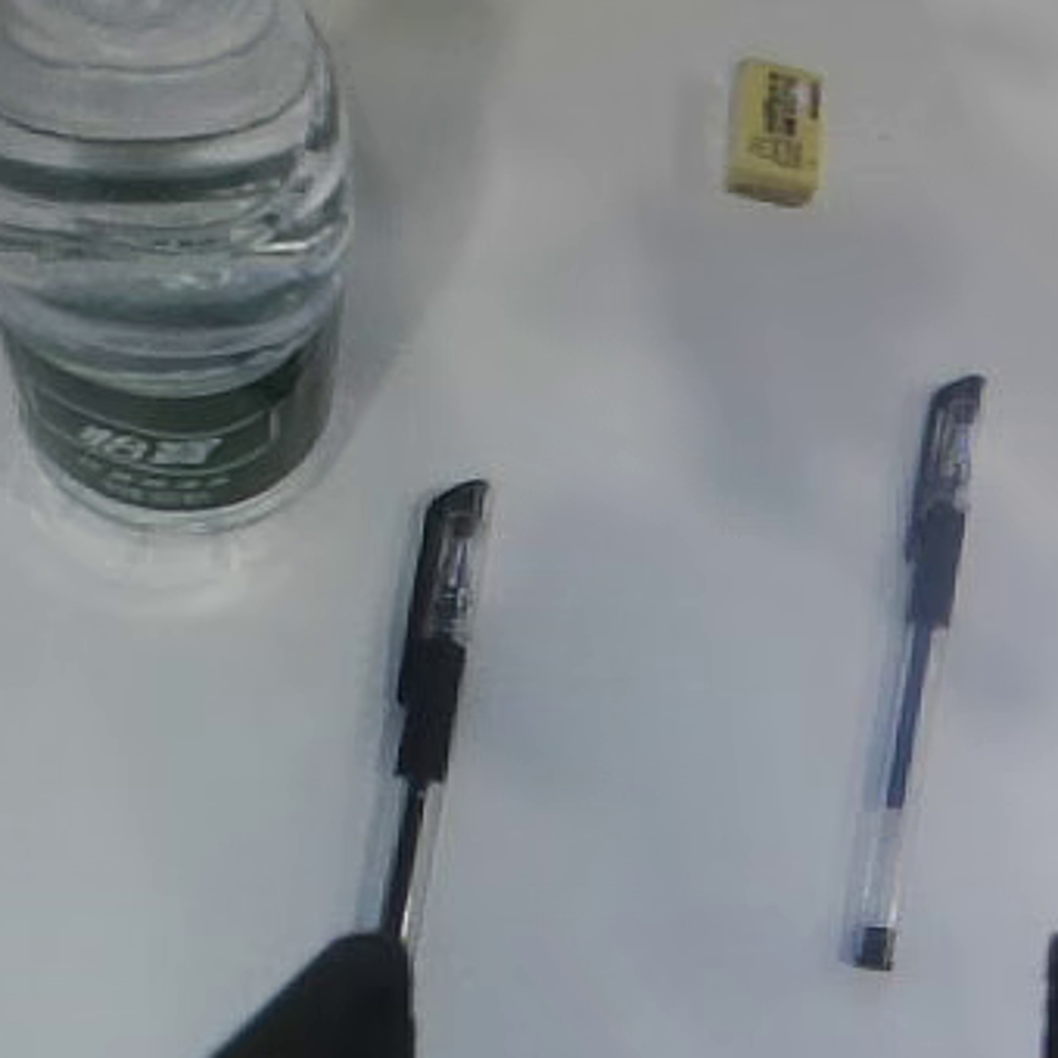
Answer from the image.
### Is the bottle at (138, 119) or is the pen at (935, 533) the farther one from the camera?
pen

### What depth would a depth sensor at the camera report for the yellow eraser at (776, 98) (cm)? Number only.
38.6

### I'd like to know the width of the yellow eraser at (776, 98). (in cm) Number only.
2.2

### I want to know how far the yellow eraser at (776, 98) is from the pen at (935, 533). (in cm) Number only.
11.8

### Measure the yellow eraser at (776, 98) for me, longest side. (in cm) Number only.
3.5

